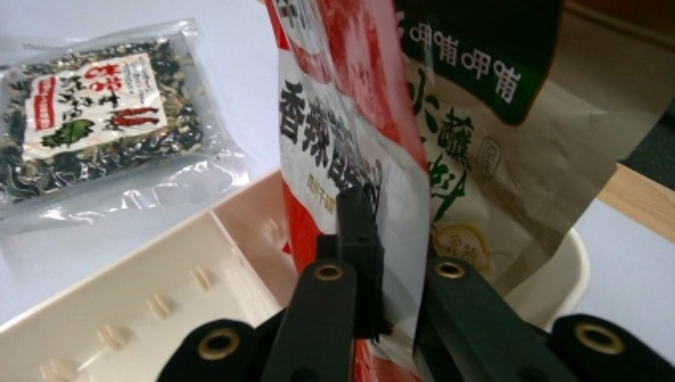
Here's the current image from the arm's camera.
Q1. How far is the spot at pixel (554,50) from where the picture was taken (cm)?
A1. 8.3 cm

Q2. Find the distance between the spot at pixel (379,277) and the camera. [cm]
A2. 7.7 cm

Q3. What's the range from the camera to the spot at pixel (51,330) (cm)?
A3. 15.3 cm

Q4. quick check: the spot at pixel (128,167) or the spot at pixel (155,274) closer to cam?
A4. the spot at pixel (155,274)

Q5. Estimate the distance from the camera to the spot at pixel (24,51). [cm]
A5. 34.7 cm

Q6. how far away is the spot at pixel (24,51) from the spot at pixel (479,124)
[cm]
A6. 44.5 cm

